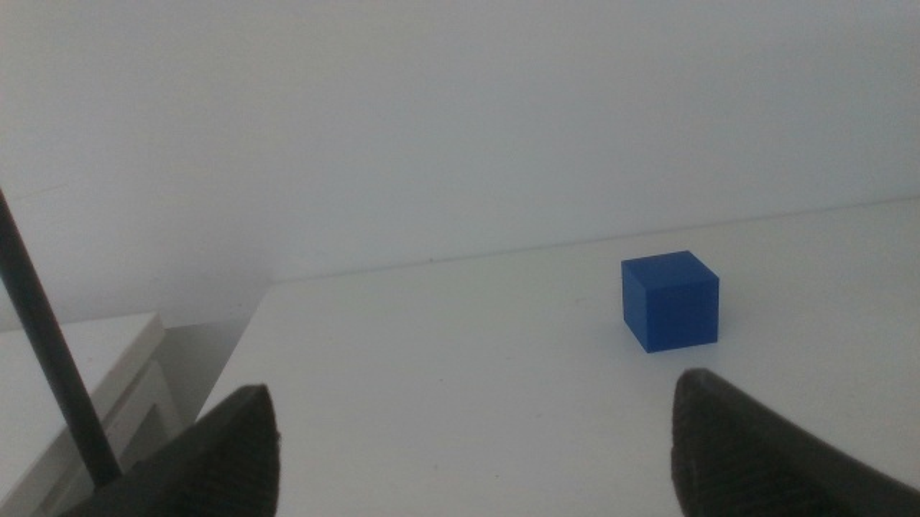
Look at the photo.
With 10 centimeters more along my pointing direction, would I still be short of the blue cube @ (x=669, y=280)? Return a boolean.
True
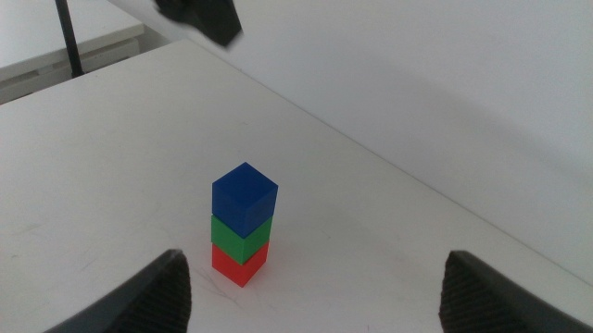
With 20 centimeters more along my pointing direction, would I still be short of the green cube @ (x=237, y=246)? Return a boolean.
True
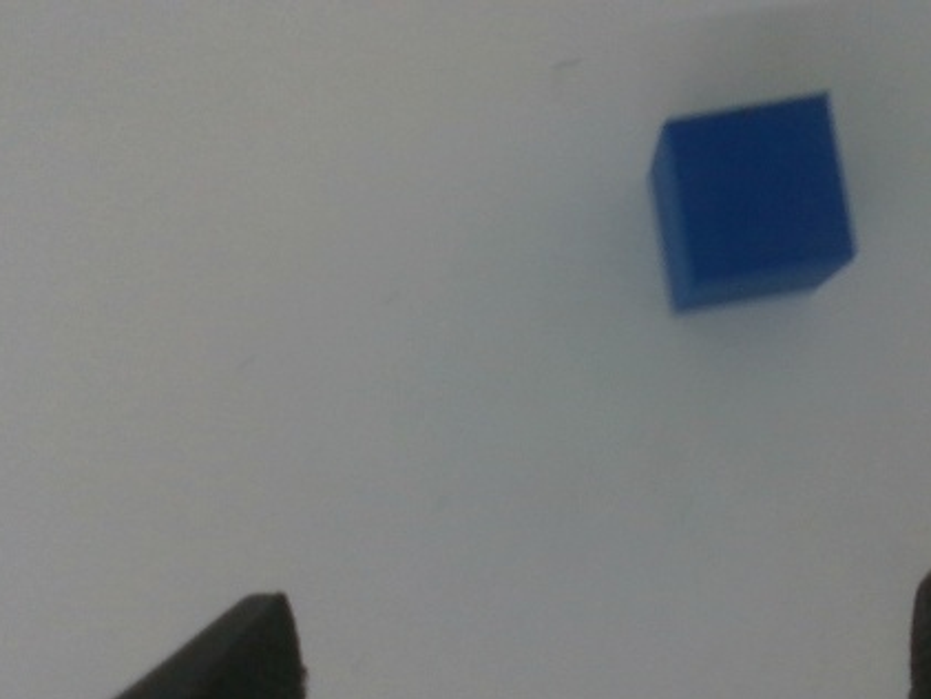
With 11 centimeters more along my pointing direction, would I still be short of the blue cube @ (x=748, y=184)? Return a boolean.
True
